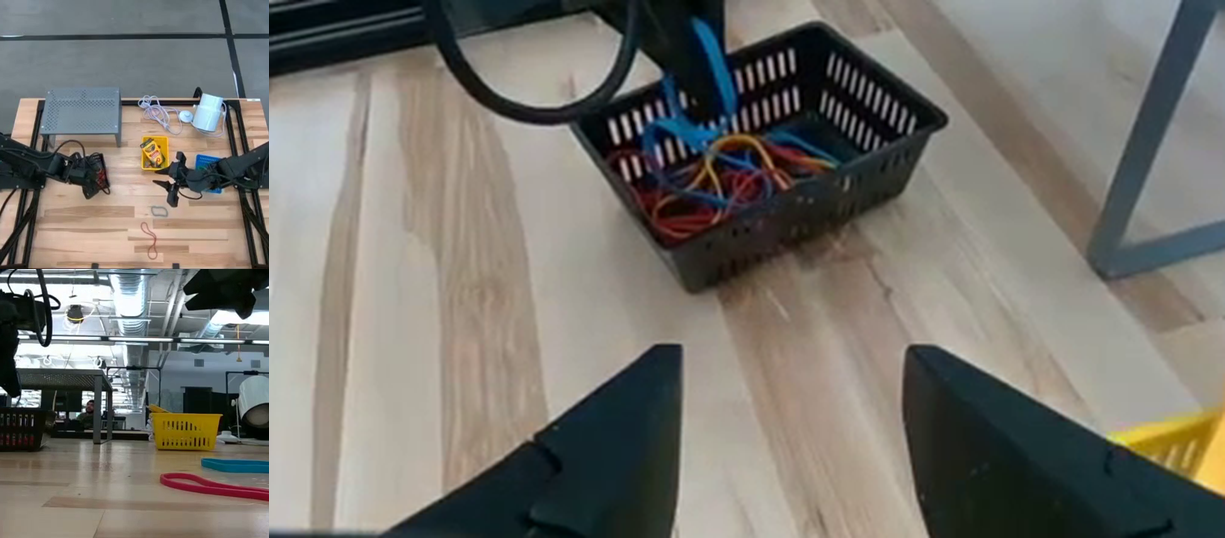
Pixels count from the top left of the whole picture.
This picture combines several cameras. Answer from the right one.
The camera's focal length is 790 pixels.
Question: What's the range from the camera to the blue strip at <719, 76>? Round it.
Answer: The blue strip at <719, 76> sits about 14 inches away.

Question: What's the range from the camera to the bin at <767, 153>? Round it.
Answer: The bin at <767, 153> sits about 17 inches away.

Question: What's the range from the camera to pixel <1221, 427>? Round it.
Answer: Pixel <1221, 427> sits about 10 inches away.

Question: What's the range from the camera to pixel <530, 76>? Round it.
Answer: Pixel <530, 76> sits about 20 inches away.

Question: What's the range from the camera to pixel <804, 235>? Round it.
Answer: Pixel <804, 235> sits about 15 inches away.

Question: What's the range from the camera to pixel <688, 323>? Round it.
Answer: Pixel <688, 323> sits about 15 inches away.

